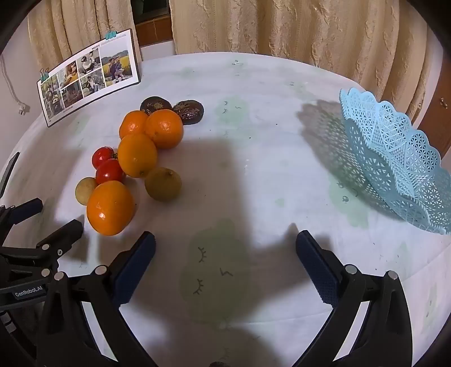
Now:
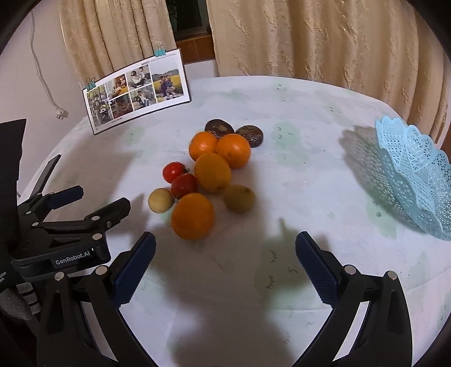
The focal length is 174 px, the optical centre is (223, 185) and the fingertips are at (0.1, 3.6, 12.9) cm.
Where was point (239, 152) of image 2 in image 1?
[166, 130]
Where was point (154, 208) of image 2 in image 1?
[80, 200]
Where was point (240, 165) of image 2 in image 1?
[170, 144]
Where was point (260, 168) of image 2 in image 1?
[194, 146]
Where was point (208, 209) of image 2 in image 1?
[124, 198]
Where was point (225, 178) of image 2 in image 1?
[148, 160]
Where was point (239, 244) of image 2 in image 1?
[162, 240]
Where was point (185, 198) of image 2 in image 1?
[99, 187]
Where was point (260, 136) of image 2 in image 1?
[197, 111]
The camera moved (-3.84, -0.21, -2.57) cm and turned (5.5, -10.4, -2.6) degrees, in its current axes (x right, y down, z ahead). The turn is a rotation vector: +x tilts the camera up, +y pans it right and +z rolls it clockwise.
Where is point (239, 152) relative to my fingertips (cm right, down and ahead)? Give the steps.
Same point in image 1: (166, 130)
Lens distortion: too large to triangulate
Depth ~ 18.5 cm
Right of the camera = (x - centre x) * depth / focal length = (239 - 223) * 18.5 / 174 = 1.7 cm
Down from the camera = (y - centre y) * depth / focal length = (152 - 185) * 18.5 / 174 = -3.5 cm
Offset = (right, down, depth) - fingertips = (1.7, -3.5, 18.5) - (0.1, 3.6, 12.9) = (1.6, -7.1, 5.6) cm
Would the fingertips close on that exact spot? no
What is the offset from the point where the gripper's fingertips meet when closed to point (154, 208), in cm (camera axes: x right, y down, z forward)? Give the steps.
Same point in image 1: (80, 200)
Lens distortion: too large to triangulate
Depth ~ 16.4 cm
Right of the camera ~ -6.9 cm
Down from the camera ~ 2.3 cm
Offset = (right, down, depth) - fingertips = (-6.9, 2.3, 16.4) - (0.1, 3.6, 12.9) = (-7.0, -1.3, 3.5) cm
Would the fingertips close on that exact spot? no
